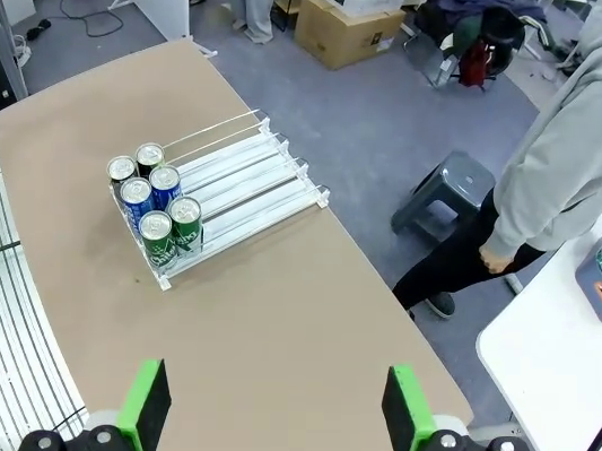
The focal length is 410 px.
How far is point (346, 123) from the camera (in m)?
2.145
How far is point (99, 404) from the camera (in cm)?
62.3
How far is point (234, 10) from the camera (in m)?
2.258
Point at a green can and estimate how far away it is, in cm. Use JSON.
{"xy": [185, 211], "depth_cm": 63.3}
